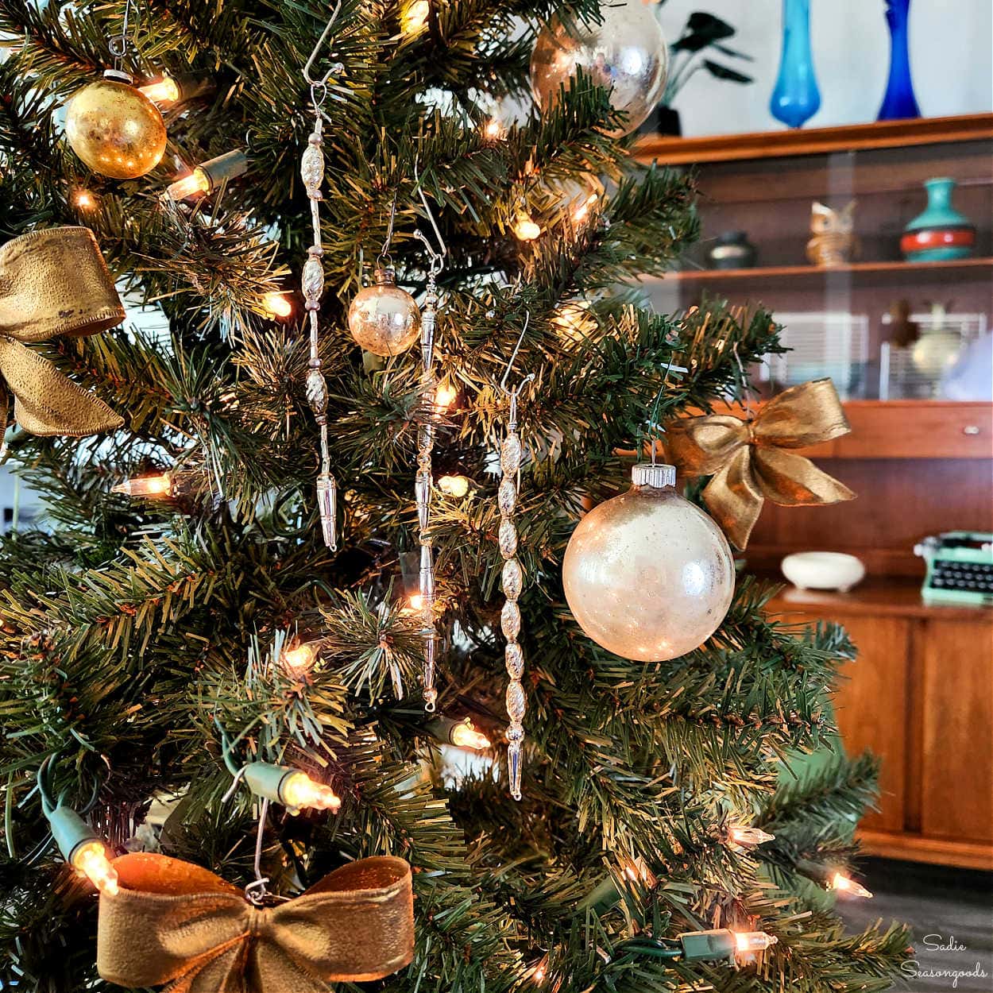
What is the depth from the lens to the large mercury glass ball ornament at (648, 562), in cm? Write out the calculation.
Opposite edges: (648, 463), (648, 662)
Actual size across the line of sight ~ 9.3 cm
Apparent size = 662 - 463 = 199 px
Focal length ~ 850 px
Depth = focal length * actual size / apparent size = 850 * 9.3 / 199 = 39.7 cm
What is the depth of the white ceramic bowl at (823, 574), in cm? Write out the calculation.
Opposite edges: (780, 568), (865, 573)
Actual size across the line of sight ~ 17.4 cm
Apparent size = sqrt((865 - 780)**2 + (573 - 568)**2) = 85 px
Depth = focal length * actual size / apparent size = 850 * 17.4 / 85 = 174.0 cm
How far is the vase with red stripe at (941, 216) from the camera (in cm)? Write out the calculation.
Opposite edges: (936, 178), (936, 262)
Actual size across the line of sight ~ 17.0 cm
Apparent size = 262 - 178 = 84 px
Depth = focal length * actual size / apparent size = 850 * 17.0 / 84 = 172.0 cm
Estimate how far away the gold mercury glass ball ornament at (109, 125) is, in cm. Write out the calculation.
Opposite edges: (79, 90), (152, 171)
Actual size across the line of sight ~ 4.7 cm
Apparent size = sqrt((152 - 79)**2 + (171 - 90)**2) = 109 px
Depth = focal length * actual size / apparent size = 850 * 4.7 / 109 = 36.7 cm
